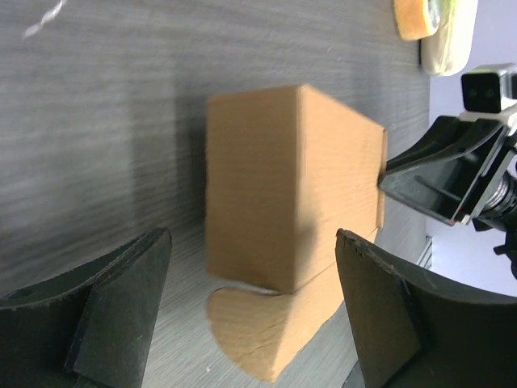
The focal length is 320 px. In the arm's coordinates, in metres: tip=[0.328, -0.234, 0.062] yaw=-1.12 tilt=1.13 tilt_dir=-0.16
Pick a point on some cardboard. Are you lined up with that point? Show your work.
Cardboard: at (296, 161)
Spot straight below the gripper: (252, 234)
Error right in the image ≈ -0.003 m
Error up in the image ≈ 0.034 m
Image right, in the arm's axes = (cos(yaw), sin(yaw)) = (cos(-1.12), sin(-1.12)) = (0.436, -0.900)
Image up, in the arm's axes = (-sin(yaw), cos(yaw)) = (0.900, 0.436)
Move = error right · image right + error up · image up = -0.003 · (0.436, -0.900) + 0.034 · (0.900, 0.436) = (0.029, 0.018) m
Target = tip + move = (0.328, -0.234) + (0.029, 0.018) = (0.357, -0.216) m
Length of the move = √(0.029² + 0.018²) = 0.034 m
Lined up (within 0.02 m)? 0.034 ≥ 0.02, so no
